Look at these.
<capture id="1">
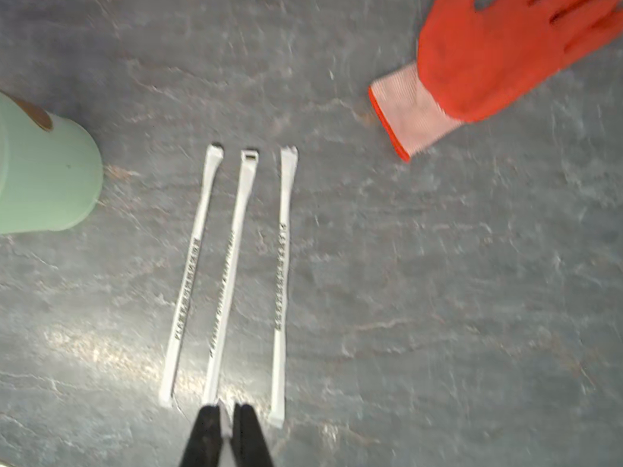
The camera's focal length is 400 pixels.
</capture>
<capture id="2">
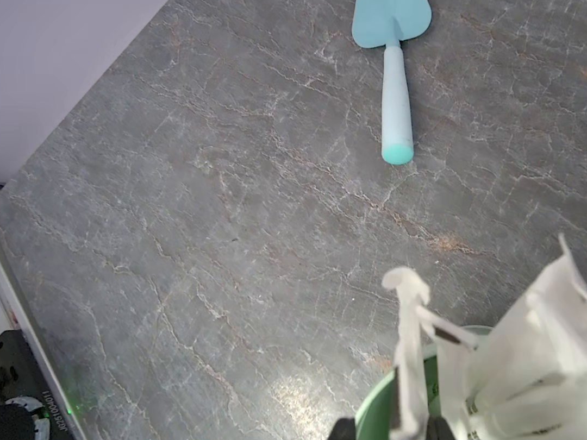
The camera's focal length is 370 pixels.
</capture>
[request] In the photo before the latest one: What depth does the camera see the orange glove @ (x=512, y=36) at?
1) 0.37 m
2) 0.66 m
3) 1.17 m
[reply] 1)
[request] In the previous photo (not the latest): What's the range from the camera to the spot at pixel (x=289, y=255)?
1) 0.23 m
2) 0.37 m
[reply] 2)
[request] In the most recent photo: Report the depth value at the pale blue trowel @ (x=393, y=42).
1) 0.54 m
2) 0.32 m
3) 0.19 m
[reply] 2)
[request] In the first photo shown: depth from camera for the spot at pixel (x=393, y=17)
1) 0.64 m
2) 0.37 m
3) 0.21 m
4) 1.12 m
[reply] 2)
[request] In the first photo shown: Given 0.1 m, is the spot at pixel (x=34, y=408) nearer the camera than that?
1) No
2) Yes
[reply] 1)
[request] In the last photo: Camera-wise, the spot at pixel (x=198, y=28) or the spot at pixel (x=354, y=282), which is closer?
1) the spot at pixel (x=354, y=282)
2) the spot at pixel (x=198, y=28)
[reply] 1)
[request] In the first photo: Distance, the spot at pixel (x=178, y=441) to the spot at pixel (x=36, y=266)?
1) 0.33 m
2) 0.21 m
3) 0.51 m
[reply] 2)
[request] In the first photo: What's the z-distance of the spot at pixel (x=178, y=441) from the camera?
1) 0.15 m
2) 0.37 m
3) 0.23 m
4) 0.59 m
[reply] 2)
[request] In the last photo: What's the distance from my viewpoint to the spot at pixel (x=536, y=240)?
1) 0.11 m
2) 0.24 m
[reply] 2)
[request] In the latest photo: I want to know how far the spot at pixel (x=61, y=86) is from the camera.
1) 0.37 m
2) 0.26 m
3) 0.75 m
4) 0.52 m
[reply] 4)
